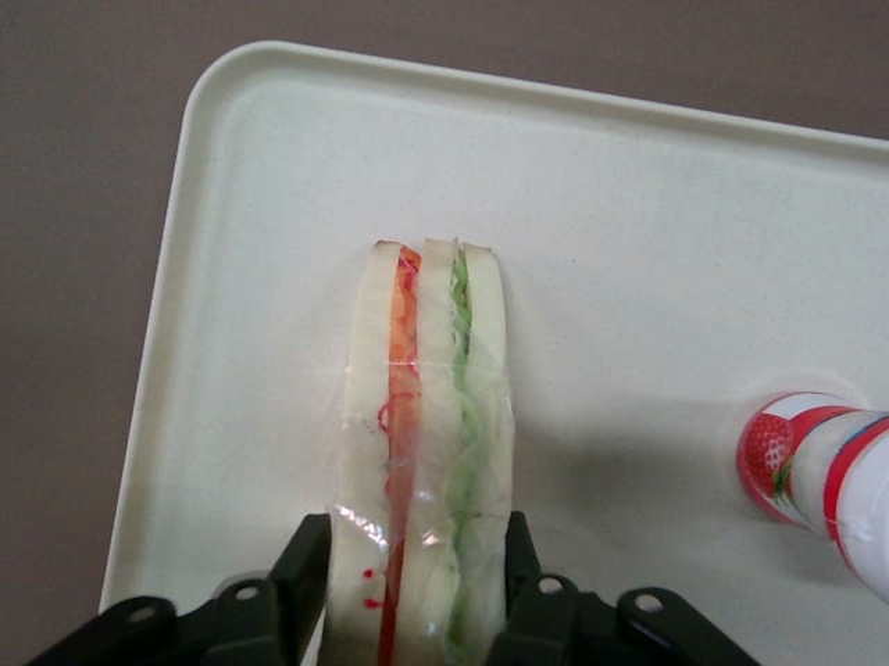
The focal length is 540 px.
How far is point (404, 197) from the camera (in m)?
0.212
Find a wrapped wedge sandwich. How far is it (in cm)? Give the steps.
Position in the image: (427, 458)
Edge pixels: (339, 449), (511, 460)
Size in pixels = √((511 - 339)² + (460 - 449)²) = 172 px
Real size ≈ 4.6 cm
Distance from the camera = focal length × real size / size in pixels = 540 × 4.6 / 172 = 14.4 cm
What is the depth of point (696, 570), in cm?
20.9
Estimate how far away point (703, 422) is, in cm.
20.7
